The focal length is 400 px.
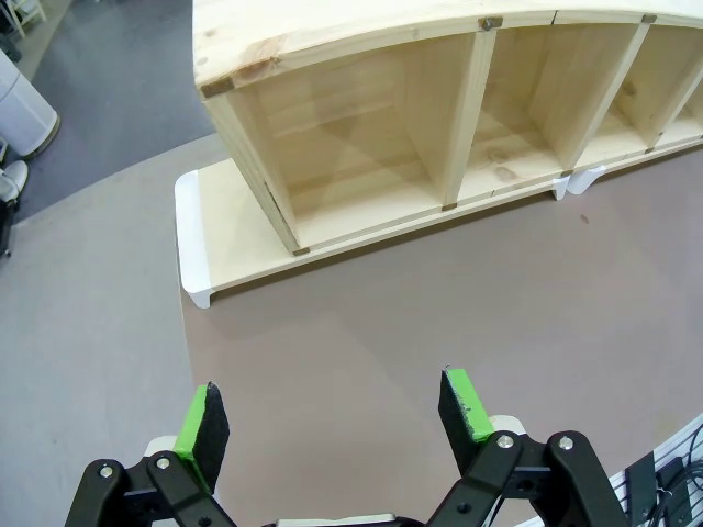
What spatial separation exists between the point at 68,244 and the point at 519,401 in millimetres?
1904

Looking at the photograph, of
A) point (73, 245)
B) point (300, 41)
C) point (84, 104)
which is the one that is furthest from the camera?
point (84, 104)

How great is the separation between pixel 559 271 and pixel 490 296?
11.1cm

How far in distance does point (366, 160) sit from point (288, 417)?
34.6cm

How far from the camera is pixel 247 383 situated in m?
0.491

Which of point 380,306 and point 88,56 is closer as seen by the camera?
point 380,306

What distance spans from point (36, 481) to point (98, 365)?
668 millimetres

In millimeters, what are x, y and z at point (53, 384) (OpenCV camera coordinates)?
(-1256, 487, 1297)

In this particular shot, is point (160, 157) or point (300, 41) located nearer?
point (300, 41)

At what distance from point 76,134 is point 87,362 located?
4.432 feet

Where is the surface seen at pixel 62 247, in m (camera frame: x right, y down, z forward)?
(-1.370, -0.103, 1.539)

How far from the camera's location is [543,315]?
48.3 cm

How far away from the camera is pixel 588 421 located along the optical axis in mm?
426

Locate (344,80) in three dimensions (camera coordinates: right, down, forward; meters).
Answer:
(-0.009, -0.246, 0.480)

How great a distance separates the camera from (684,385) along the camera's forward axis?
418mm

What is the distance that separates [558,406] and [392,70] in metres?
0.489

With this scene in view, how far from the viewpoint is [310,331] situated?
1.665 feet

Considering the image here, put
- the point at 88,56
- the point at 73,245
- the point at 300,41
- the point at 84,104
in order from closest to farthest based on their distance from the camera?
the point at 300,41 < the point at 73,245 < the point at 84,104 < the point at 88,56

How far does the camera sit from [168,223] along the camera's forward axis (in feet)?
4.959

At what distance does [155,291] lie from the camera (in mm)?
1407

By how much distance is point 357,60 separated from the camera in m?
0.457

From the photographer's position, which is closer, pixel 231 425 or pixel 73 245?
pixel 231 425

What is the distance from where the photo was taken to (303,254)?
0.484 m
